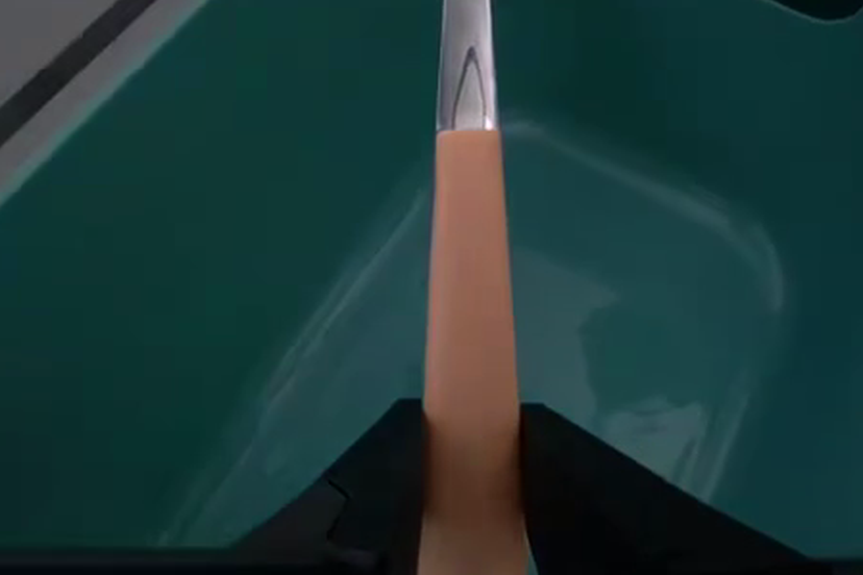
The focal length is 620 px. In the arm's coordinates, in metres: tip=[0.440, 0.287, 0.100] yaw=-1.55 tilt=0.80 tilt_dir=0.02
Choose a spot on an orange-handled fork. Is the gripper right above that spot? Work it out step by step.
Orange-handled fork: at (468, 266)
Spot straight below the gripper: (482, 438)
Gap right in the picture ≈ -0.002 m
Gap up in the picture ≈ 0.025 m
Picture right, in the arm's axes = (cos(yaw), sin(yaw)) = (cos(-1.55), sin(-1.55)) = (0.021, -1.000)
Picture up, in the arm's axes = (-sin(yaw), cos(yaw)) = (1.000, 0.021)
Move = gap right · picture right + gap up · picture up = -0.002 · (0.021, -1.000) + 0.025 · (1.000, 0.021) = (0.025, 0.003) m
Goal = tip + move = (0.440, 0.287) + (0.025, 0.003) = (0.465, 0.290) m
Distance to move = √(0.025² + 0.003²) = 0.025 m
Lined up (within 0.02 m)? 0.025 ≥ 0.02, so no
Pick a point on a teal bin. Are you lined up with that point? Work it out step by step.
Teal bin: at (95, 362)
Spot straight below the gripper: (482, 438)
Gap right in the picture ≈ -0.085 m
Gap up in the picture ≈ 0.024 m
Picture right, in the arm's axes = (cos(yaw), sin(yaw)) = (cos(-1.55), sin(-1.55)) = (0.021, -1.000)
Picture up, in the arm's axes = (-sin(yaw), cos(yaw)) = (1.000, 0.021)
Move = gap right · picture right + gap up · picture up = -0.085 · (0.021, -1.000) + 0.024 · (1.000, 0.021) = (0.022, 0.086) m
Goal = tip + move = (0.440, 0.287) + (0.022, 0.086) = (0.462, 0.373) m
Distance to move = √(0.022² + 0.086²) = 0.089 m
Lined up (within 0.02 m)? 0.089 ≥ 0.02, so no
